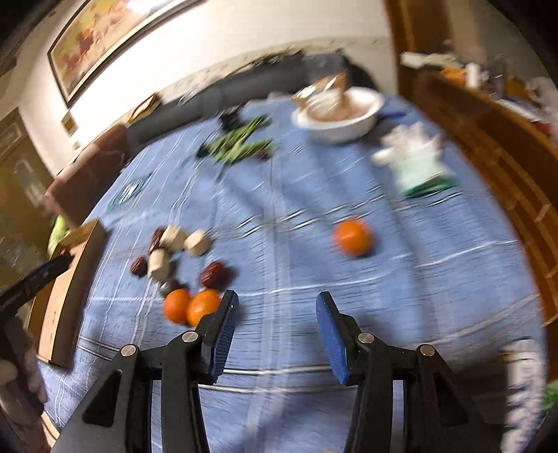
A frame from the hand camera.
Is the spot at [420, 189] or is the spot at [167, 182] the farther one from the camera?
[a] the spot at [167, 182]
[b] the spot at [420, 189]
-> a
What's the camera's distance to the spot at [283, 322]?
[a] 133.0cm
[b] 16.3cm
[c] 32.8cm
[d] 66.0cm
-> b
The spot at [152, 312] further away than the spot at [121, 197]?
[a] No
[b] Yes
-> a
